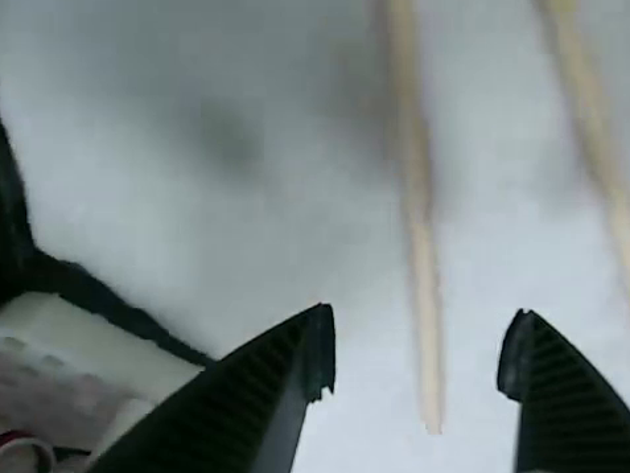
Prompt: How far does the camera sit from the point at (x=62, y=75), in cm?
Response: 14.7 cm

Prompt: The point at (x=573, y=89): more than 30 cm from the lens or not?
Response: Nope

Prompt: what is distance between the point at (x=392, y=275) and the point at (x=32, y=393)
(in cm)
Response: 10.5 cm

